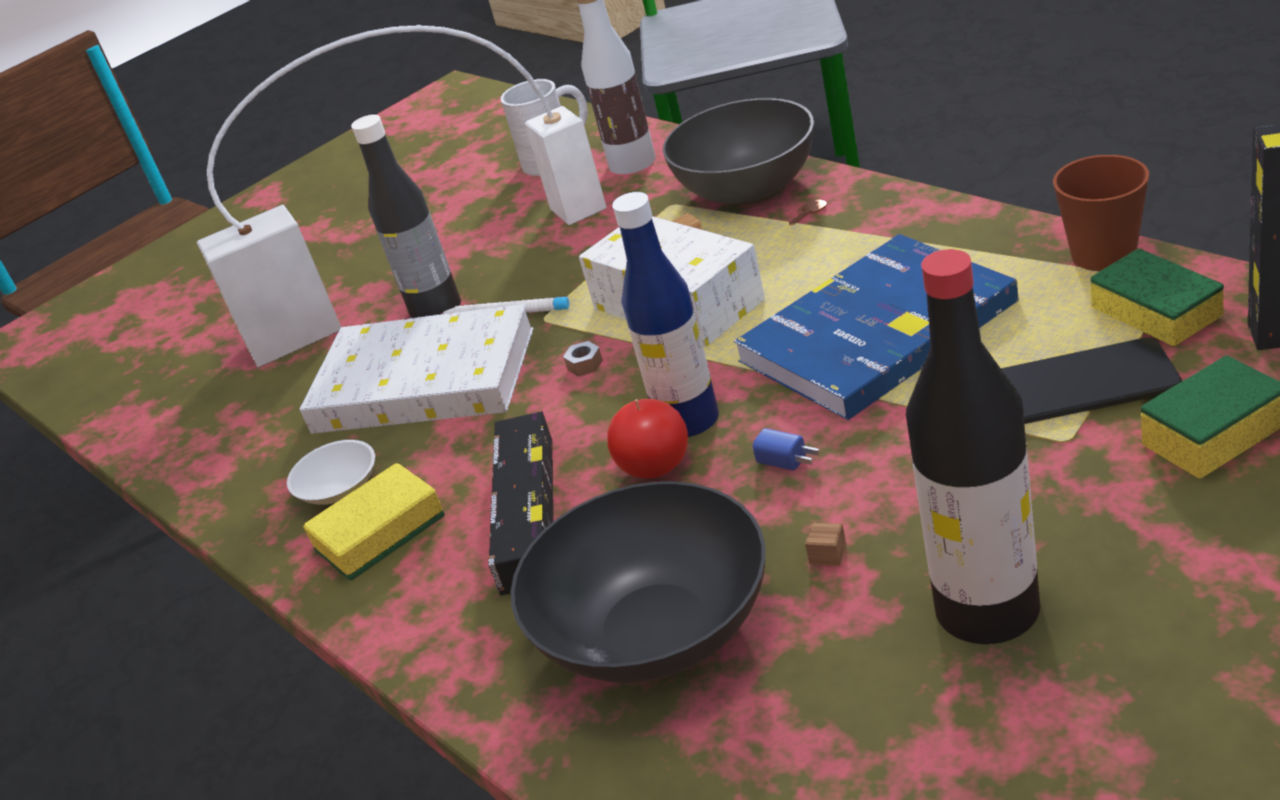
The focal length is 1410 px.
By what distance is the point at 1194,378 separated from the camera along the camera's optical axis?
1127mm

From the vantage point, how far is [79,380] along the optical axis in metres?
1.63

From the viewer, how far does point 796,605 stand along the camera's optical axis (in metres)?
1.08

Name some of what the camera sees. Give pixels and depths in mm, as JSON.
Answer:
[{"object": "sponge", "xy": [1157, 296], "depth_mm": 1231}, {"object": "bottle", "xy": [663, 320], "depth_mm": 1209}]

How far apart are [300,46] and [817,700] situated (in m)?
4.56

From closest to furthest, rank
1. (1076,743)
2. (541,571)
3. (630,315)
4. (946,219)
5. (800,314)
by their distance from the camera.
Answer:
(1076,743) → (541,571) → (630,315) → (800,314) → (946,219)

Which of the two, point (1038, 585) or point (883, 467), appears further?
point (883, 467)

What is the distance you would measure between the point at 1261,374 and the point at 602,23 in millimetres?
856

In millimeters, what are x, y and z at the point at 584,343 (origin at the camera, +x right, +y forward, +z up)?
(-56, 1417, 57)

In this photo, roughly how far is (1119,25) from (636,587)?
10.199 feet

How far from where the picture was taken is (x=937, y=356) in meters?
0.90

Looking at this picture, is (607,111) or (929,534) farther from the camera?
(607,111)

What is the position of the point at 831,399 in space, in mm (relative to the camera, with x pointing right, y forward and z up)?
(170, 1255, 0)

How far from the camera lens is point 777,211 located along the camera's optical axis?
1574 mm

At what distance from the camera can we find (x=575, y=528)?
44.98 inches

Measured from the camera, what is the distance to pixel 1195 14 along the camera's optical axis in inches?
144.94

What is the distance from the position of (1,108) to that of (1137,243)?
228.7 cm

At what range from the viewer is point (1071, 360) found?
1.23 metres
